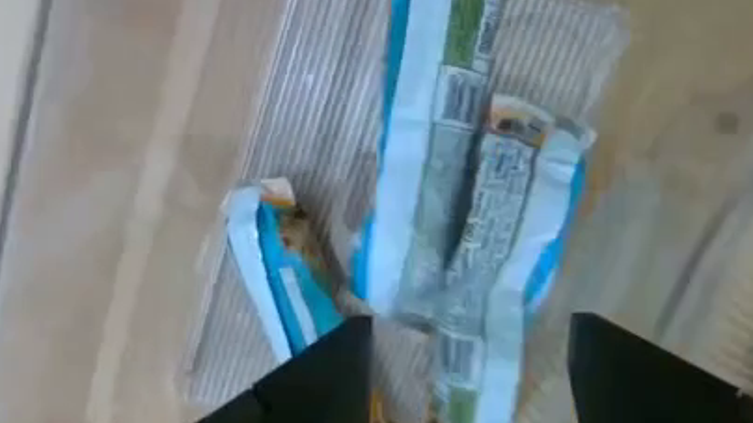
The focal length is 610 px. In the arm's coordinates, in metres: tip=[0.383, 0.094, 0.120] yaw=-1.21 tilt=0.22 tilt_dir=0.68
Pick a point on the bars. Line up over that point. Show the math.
Bars: at (496, 217)
Going straight down, the gripper lands at: (447, 250)
Error right in the picture ≈ 0.017 m
Error up in the picture ≈ 0.013 m
Picture right, in the arm's axes = (cos(yaw), sin(yaw)) = (cos(-1.21), sin(-1.21)) = (0.353, -0.936)
Picture up, in the arm's axes = (-sin(yaw), cos(yaw)) = (0.936, 0.353)
Move = error right · picture right + error up · picture up = 0.017 · (0.353, -0.936) + 0.013 · (0.936, 0.353) = (0.018, -0.011) m
Goal = tip + move = (0.383, 0.094) + (0.018, -0.011) = (0.401, 0.083) m
Length of the move = √(0.018² + (-0.011)²) = 0.021 m
Lined up to begin with (within 0.02 m)? 0.021 ≥ 0.02, so no
